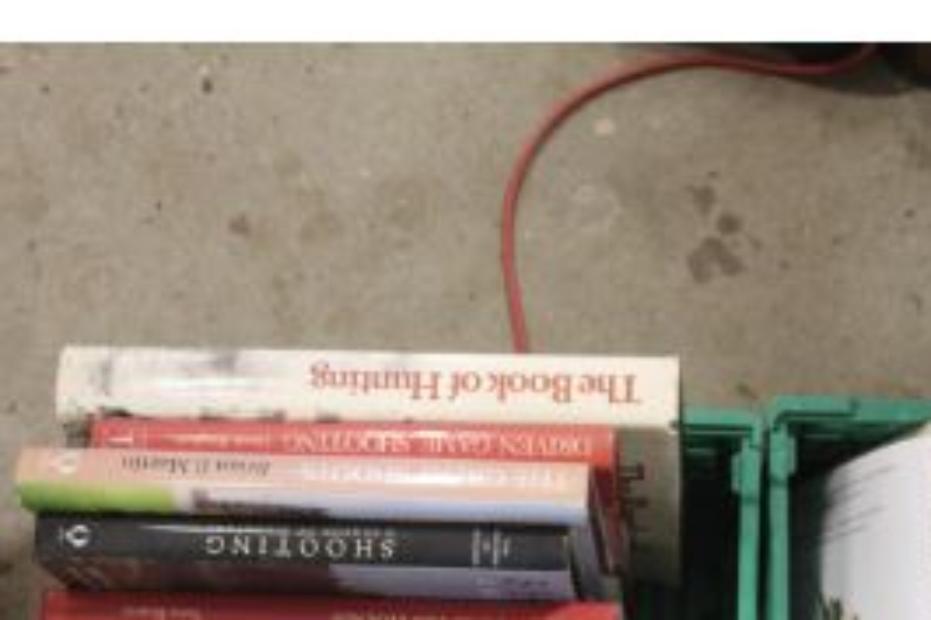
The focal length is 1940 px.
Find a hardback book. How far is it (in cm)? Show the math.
Location: (407, 397)
Opposite edges: (64, 362), (673, 439)
Span in the image = √((673 − 64)² + (439 − 362)²) = 614 px
Physical span ≈ 30.1 cm
Depth = focal length × physical span / span in the image = 1940 × 30.1 / 614 = 95.1 cm
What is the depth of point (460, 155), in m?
1.29
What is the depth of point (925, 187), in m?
1.29
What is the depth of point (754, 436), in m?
1.07
